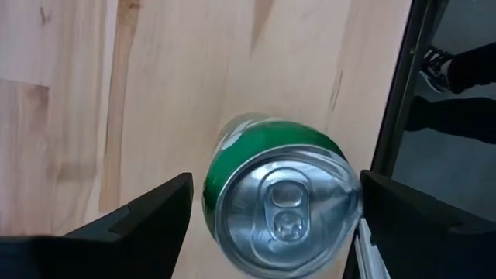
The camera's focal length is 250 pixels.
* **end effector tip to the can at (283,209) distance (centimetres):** 2
